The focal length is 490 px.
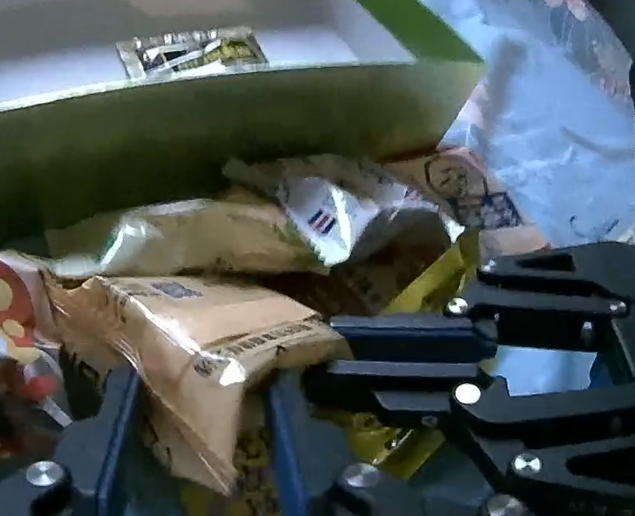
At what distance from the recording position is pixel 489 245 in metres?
0.244

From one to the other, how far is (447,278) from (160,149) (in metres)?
0.122

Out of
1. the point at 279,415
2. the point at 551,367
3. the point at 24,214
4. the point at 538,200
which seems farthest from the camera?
the point at 538,200

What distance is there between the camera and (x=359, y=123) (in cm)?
23.2

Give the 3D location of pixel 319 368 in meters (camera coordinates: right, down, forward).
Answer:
(0.001, 0.032, 0.137)

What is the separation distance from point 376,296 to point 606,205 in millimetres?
274

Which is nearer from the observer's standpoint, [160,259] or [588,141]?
[160,259]

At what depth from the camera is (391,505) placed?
73mm

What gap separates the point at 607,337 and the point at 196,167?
0.175 meters

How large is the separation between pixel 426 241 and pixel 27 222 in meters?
0.168

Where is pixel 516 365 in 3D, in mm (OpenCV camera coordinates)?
(99, 50, 217)

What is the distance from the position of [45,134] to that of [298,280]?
0.113 meters

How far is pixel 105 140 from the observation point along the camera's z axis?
0.515 ft

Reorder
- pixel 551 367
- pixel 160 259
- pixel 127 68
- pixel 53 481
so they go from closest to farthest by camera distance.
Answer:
1. pixel 53 481
2. pixel 160 259
3. pixel 551 367
4. pixel 127 68

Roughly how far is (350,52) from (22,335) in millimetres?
299

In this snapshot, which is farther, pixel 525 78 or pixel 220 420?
pixel 525 78

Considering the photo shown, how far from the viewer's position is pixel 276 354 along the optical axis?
0.385 ft

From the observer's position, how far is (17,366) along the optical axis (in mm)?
102

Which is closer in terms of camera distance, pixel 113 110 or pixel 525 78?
pixel 113 110

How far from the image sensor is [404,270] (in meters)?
0.219

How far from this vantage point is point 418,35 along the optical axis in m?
0.278

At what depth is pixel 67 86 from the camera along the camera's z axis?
22.6 cm

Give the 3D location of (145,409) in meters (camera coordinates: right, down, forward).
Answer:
(-0.042, 0.039, 0.113)
